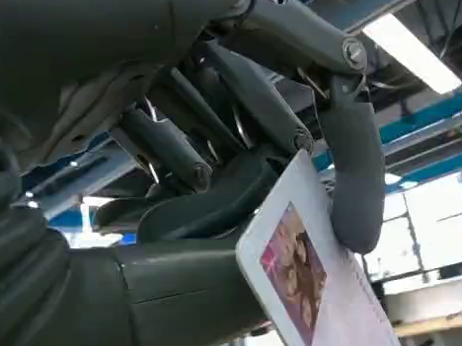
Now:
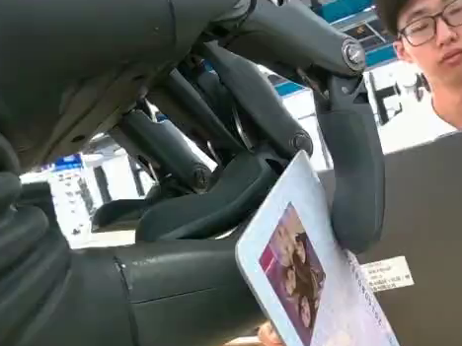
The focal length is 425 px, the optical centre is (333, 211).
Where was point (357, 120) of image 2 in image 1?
moved
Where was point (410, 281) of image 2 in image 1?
out of view
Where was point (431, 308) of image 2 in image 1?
out of view
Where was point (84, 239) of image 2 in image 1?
out of view
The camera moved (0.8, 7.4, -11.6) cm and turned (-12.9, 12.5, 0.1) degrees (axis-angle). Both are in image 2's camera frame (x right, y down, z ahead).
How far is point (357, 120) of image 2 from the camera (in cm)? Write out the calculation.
Match in image 1: it moved, so can't triangulate
Depth ≈ 13.7 cm
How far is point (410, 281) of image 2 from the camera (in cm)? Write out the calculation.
Match in image 1: out of view, so can't triangulate
Depth ≈ 36.0 cm
